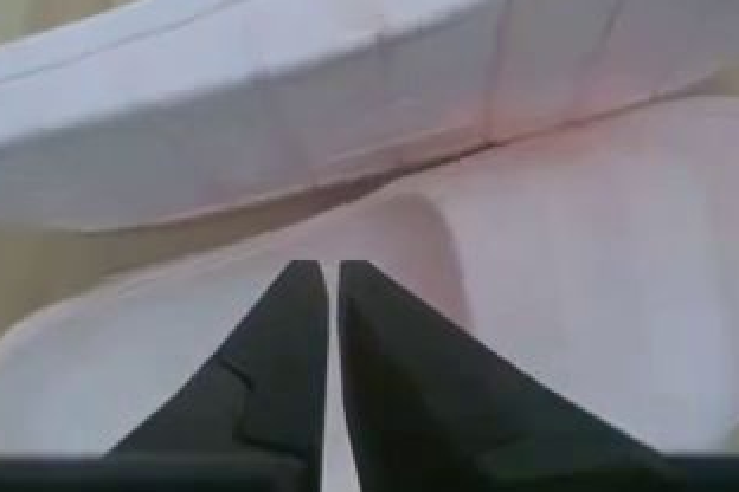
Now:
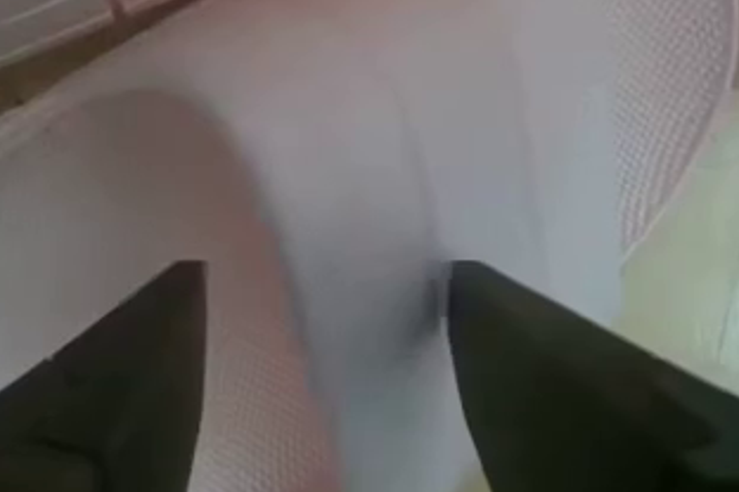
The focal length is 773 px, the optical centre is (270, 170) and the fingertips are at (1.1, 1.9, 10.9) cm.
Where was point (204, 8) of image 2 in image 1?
[451, 167]
